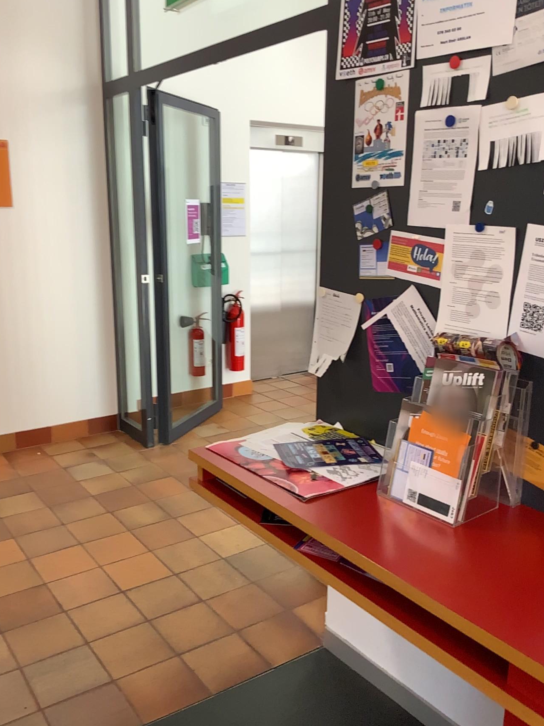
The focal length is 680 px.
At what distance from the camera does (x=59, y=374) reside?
466cm

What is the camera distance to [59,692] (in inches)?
89.8

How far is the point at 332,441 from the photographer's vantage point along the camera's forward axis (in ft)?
6.81

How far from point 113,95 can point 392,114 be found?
10.4ft

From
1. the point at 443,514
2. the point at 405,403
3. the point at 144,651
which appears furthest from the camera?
the point at 144,651

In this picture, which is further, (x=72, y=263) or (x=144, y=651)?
(x=72, y=263)

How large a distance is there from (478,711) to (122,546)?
1.82 m

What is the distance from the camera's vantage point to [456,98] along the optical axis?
169cm

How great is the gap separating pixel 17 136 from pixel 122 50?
916mm

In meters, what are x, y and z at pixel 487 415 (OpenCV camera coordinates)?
(0.52, 0.13, 1.61)

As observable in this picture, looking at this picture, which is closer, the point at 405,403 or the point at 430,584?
the point at 430,584

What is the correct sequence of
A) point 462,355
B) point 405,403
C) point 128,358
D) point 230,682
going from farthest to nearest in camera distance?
point 128,358 > point 230,682 > point 405,403 > point 462,355

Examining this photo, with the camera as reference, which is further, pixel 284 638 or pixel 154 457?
pixel 154 457

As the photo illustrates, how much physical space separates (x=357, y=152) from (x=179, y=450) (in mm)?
2969

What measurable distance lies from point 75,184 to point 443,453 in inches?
142

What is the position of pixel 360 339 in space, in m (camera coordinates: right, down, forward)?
(0.28, -0.07, 2.09)

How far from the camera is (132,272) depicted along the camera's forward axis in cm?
469

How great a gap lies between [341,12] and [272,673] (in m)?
2.16

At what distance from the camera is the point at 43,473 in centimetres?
412

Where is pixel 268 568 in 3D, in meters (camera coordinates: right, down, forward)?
(-0.01, 0.93, 3.08)

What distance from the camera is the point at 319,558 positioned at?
155cm

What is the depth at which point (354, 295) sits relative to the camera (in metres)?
2.11

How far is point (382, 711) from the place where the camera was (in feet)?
7.17
